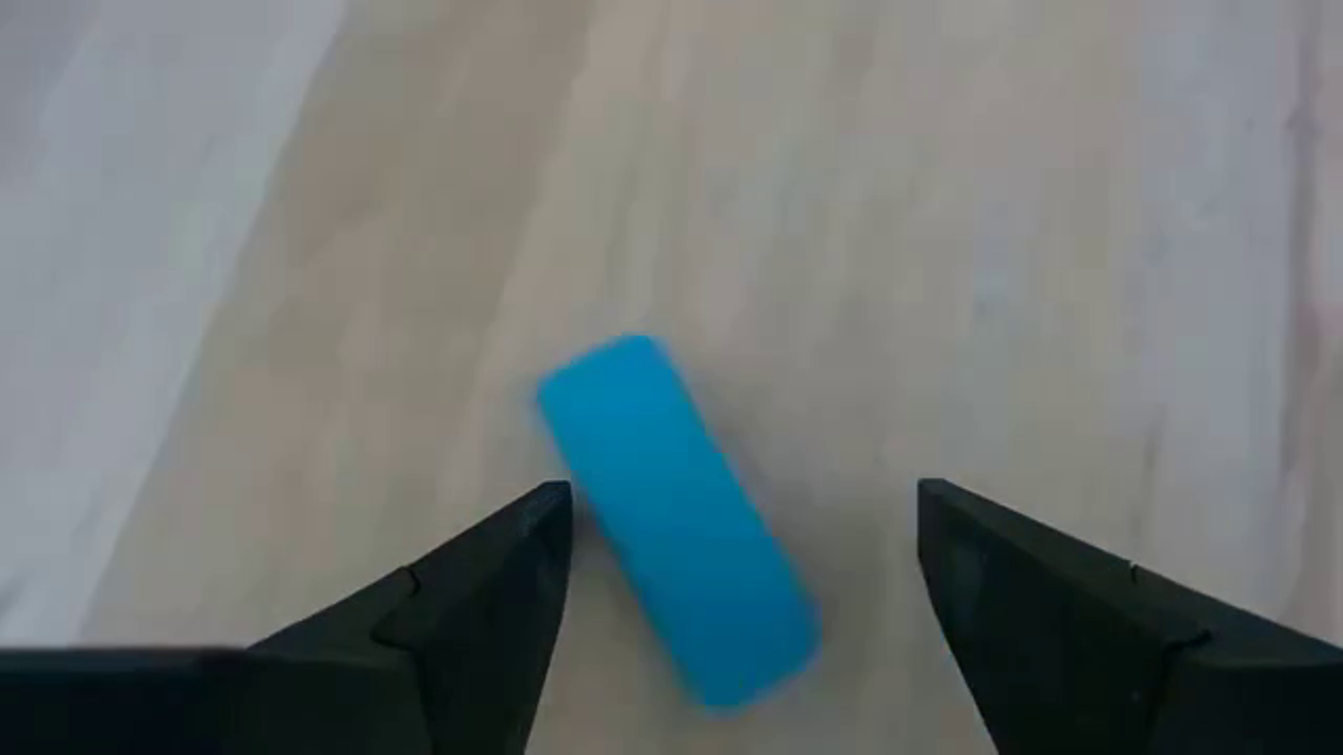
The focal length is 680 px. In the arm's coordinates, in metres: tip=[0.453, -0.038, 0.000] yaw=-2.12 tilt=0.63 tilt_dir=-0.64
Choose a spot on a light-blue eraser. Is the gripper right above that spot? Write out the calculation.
Light-blue eraser: at (729, 607)
Spot straight below the gripper: (740, 502)
Offset right in the picture: about -0.003 m
Offset up in the picture: about -0.016 m
Picture right, in the arm's axes = (cos(yaw), sin(yaw)) = (cos(-2.12), sin(-2.12)) = (-0.522, -0.853)
Picture up, in the arm's axes = (-sin(yaw), cos(yaw)) = (0.853, -0.522)
Move = offset right * picture right + offset up * picture up = -0.003 * (-0.522, -0.853) + (-0.016) * (0.853, -0.522) = (-0.012, 0.011) m
Goal = tip + move = (0.453, -0.038) + (-0.012, 0.011) = (0.441, -0.027) m
Distance to move = sqrt((-0.012)^2 + 0.011^2) = 0.016 m
Lined up (within 0.02 m)? 0.016 < 0.02, so yes
